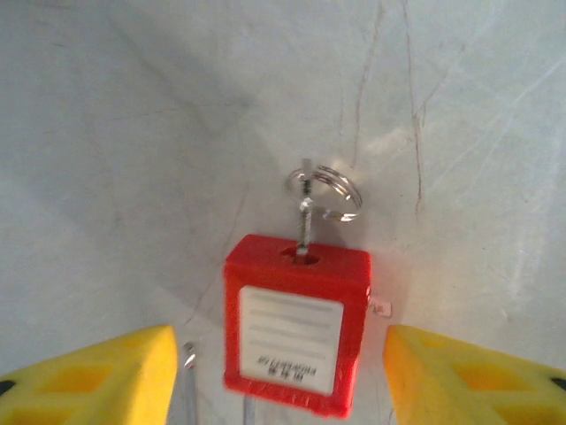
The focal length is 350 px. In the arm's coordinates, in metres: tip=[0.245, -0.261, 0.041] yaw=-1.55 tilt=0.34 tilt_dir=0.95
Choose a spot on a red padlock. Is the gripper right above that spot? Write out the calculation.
Red padlock: pixel (296, 323)
Spot straight below the gripper: (282, 342)
Error right in the image ≈ 0.004 m
Error up in the image ≈ 0.007 m
Image right, in the arm's axes = (cos(yaw), sin(yaw)) = (cos(-1.55), sin(-1.55)) = (0.021, -1.000)
Image up, in the arm's axes = (-sin(yaw), cos(yaw)) = (1.000, 0.021)
Move = error right × image right + error up × image up = 0.004 × (0.021, -1.000) + 0.007 × (1.000, 0.021) = (0.007, -0.004) m
Target = tip + move = (0.245, -0.261) + (0.007, -0.004) = (0.252, -0.265) m
Distance to move = √(0.007² + (-0.004)²) = 0.008 m
Lined up (within 0.02 m)? 0.008 < 0.02, so yes
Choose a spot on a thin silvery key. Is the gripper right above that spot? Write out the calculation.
Thin silvery key: pixel (305, 220)
Spot straight below the gripper: (282, 342)
Error right in the image ≈ 0.003 m
Error up in the image ≈ 0.030 m
Image right, in the arm's axes = (cos(yaw), sin(yaw)) = (cos(-1.55), sin(-1.55)) = (0.021, -1.000)
Image up, in the arm's axes = (-sin(yaw), cos(yaw)) = (1.000, 0.021)
Move = error right × image right + error up × image up = 0.003 × (0.021, -1.000) + 0.030 × (1.000, 0.021) = (0.030, -0.002) m
Target = tip + move = (0.245, -0.261) + (0.030, -0.002) = (0.275, -0.263) m
Distance to move = √(0.030² + (-0.002)²) = 0.030 m
Lined up (within 0.02 m)? 0.030 ≥ 0.02, so no
